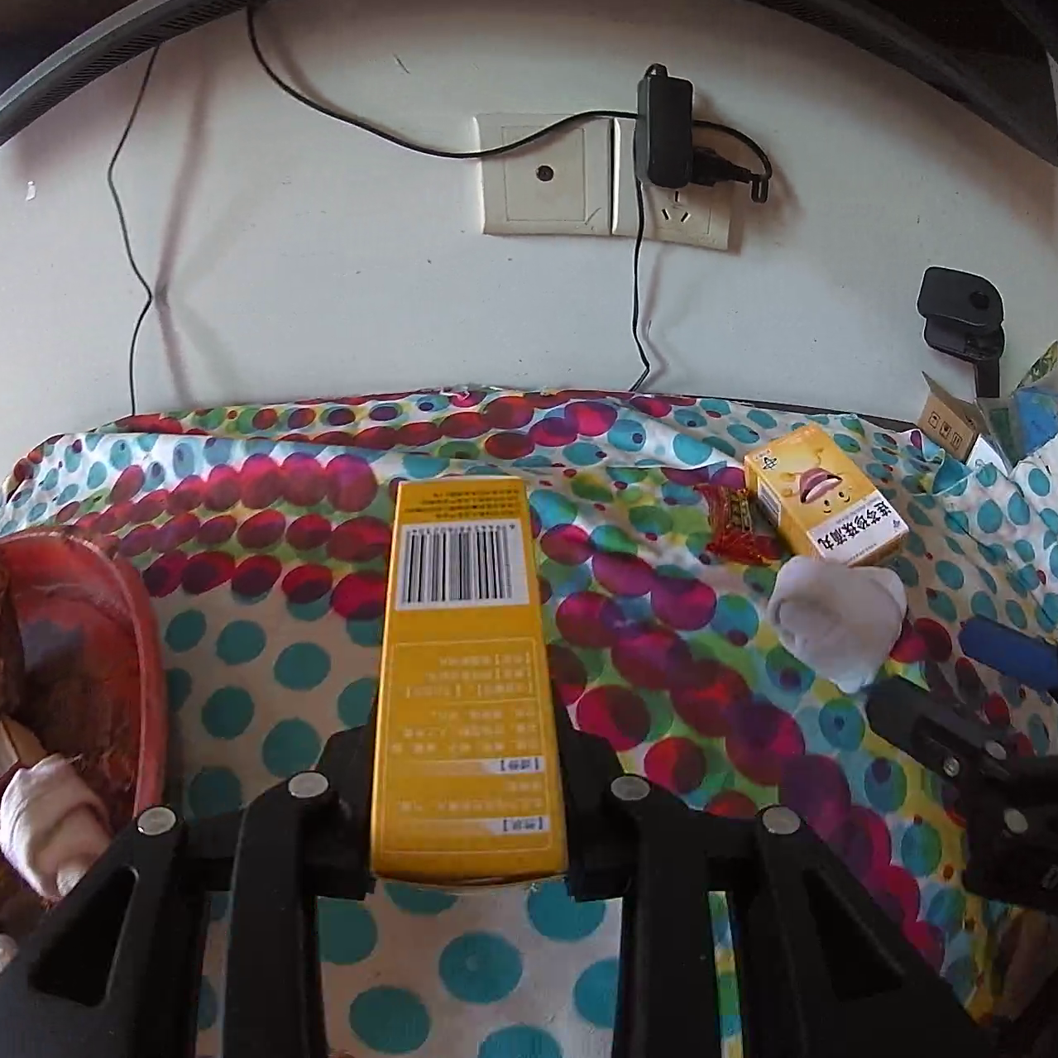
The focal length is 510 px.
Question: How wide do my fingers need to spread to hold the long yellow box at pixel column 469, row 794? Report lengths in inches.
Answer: 1.1 in

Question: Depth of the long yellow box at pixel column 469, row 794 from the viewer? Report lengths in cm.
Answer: 6.8 cm

